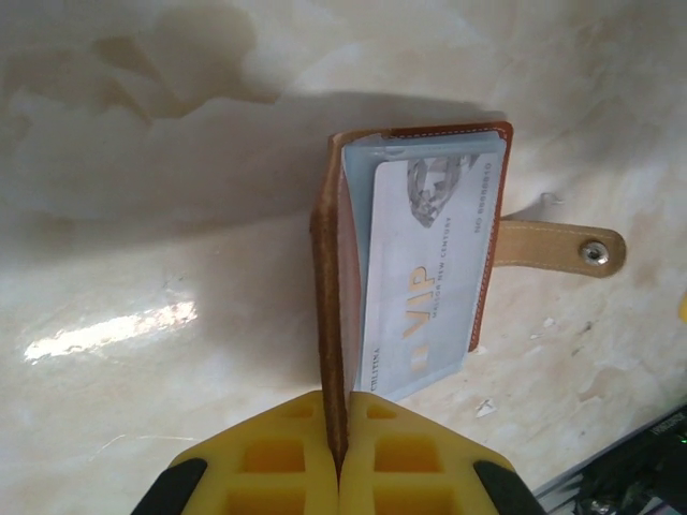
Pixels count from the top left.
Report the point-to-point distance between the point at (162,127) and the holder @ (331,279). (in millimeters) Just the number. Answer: 76
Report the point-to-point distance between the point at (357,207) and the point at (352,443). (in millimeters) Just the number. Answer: 67
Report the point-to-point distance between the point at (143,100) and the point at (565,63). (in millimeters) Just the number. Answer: 159
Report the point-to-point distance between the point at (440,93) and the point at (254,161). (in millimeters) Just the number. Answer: 71
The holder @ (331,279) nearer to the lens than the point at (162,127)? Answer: yes
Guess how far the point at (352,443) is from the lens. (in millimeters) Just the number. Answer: 69
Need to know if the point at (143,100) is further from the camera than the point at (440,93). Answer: no
